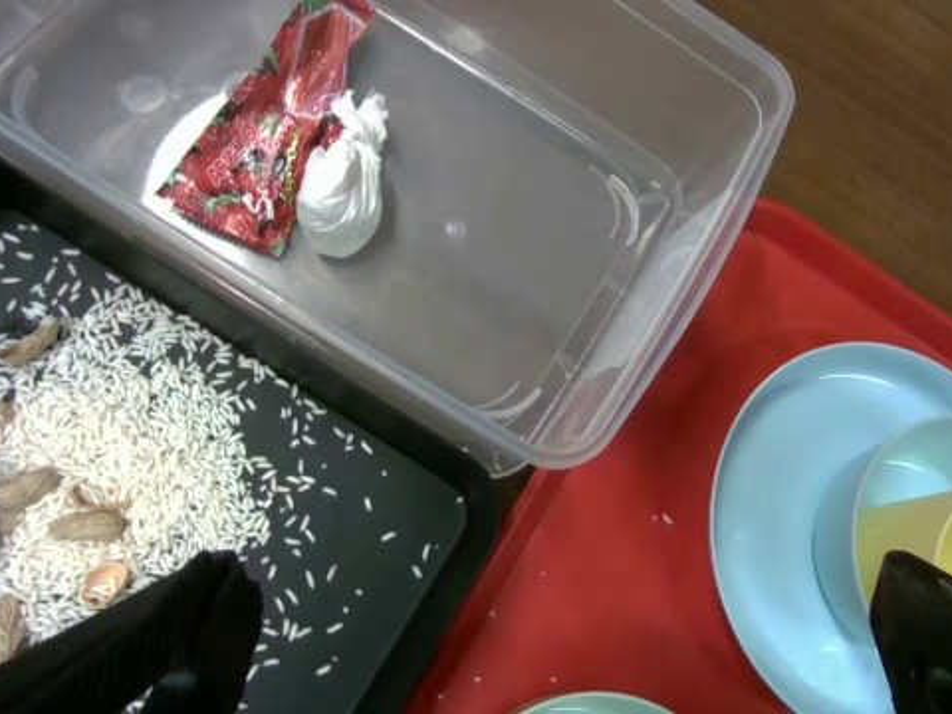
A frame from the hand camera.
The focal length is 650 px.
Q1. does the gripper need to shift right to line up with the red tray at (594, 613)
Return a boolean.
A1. True

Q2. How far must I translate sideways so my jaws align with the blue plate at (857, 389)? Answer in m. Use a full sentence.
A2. The sideways correction needed to align the end effector with the blue plate at (857, 389) is 0.151 m right.

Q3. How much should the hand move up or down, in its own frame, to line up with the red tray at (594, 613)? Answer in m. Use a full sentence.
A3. The up/down offset of the red tray at (594, 613) from the tool axis, in the tool frame, is 0.153 m down.

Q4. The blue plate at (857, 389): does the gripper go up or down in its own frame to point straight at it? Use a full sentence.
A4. To aim directly at the blue plate at (857, 389), the end effector must shift, in its own frame, down.

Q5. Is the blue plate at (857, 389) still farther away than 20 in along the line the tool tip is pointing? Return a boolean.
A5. False

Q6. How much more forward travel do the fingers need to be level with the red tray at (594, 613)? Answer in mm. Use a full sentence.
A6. The forward distance from the fingertips along the tool axis to the red tray at (594, 613) is 133 mm.

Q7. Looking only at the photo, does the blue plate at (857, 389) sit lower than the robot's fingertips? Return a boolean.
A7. False.

